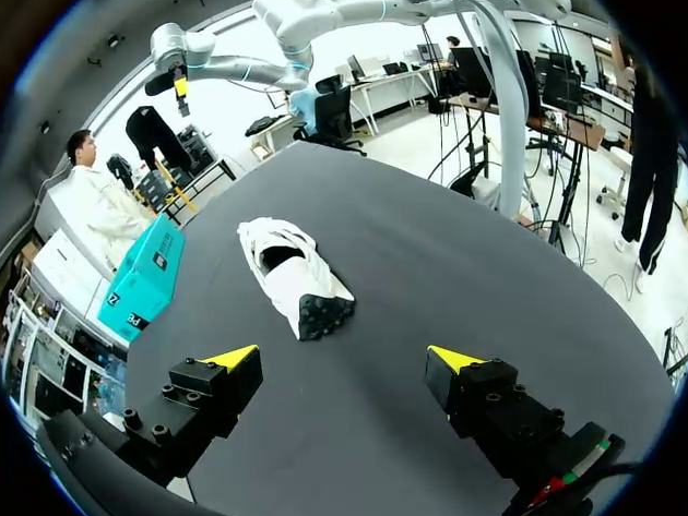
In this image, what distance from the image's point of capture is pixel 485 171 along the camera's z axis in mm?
1178

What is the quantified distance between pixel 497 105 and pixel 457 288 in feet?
3.275

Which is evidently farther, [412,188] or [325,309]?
[412,188]

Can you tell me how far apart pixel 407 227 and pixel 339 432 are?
0.310 metres

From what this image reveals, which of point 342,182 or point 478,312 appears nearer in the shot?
point 478,312

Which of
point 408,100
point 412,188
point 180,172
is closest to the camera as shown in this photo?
point 412,188

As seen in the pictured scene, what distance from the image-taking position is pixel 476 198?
37.18 inches

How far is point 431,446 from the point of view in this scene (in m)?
0.155

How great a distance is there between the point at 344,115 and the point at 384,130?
1050 mm

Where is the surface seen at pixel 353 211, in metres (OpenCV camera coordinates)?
(0.018, -0.093, 0.449)

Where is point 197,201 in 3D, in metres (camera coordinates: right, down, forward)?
(-2.137, -0.839, 2.802)

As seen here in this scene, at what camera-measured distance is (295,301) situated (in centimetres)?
24.5

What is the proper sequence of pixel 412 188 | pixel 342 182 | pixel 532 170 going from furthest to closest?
pixel 532 170 > pixel 342 182 > pixel 412 188

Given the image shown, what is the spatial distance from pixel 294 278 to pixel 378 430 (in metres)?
0.189

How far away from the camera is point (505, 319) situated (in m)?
0.210

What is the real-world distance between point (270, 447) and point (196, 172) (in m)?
2.972

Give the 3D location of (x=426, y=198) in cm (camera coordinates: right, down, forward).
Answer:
(15.1, -11.1, 39.6)

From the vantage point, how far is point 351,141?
2721 mm

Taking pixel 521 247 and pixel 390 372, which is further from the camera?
pixel 521 247

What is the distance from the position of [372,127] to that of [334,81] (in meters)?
1.366

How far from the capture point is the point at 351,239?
1.296 ft

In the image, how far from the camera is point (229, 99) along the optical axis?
2263 millimetres

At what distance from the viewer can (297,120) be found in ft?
7.512
